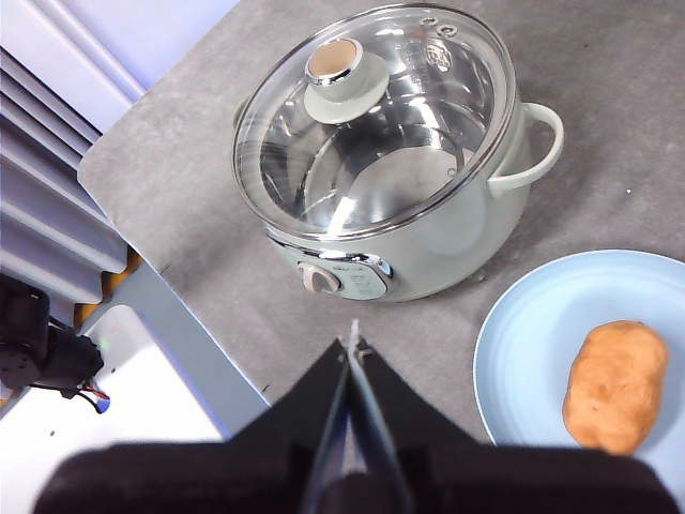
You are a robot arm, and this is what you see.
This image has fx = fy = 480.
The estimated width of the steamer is 231 mm.
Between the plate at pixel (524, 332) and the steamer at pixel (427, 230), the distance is 125 mm.
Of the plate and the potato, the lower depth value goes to the potato.
